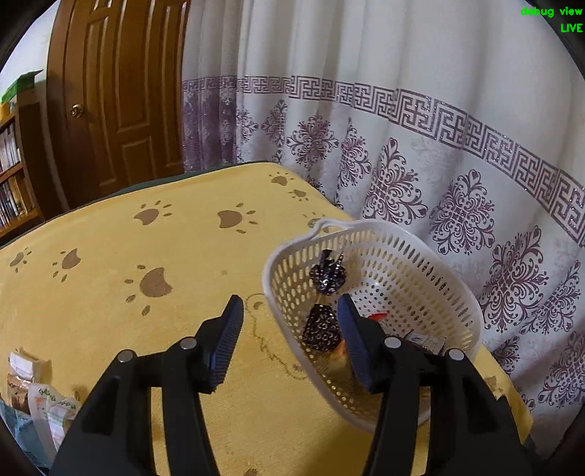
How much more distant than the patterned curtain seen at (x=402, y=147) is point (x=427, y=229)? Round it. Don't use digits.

Five centimetres

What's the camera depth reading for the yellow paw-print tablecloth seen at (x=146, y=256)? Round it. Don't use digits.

Twenty-four centimetres

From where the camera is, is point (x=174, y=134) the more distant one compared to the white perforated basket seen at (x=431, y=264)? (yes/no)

Yes

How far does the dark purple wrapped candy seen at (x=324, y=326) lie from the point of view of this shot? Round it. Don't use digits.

Seventeen centimetres

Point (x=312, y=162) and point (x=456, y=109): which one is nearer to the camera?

Point (x=456, y=109)

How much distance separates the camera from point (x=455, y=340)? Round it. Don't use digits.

Fifteen centimetres

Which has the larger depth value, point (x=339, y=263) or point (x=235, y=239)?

Point (x=235, y=239)

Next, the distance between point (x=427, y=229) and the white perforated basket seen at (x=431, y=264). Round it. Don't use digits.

Twelve centimetres

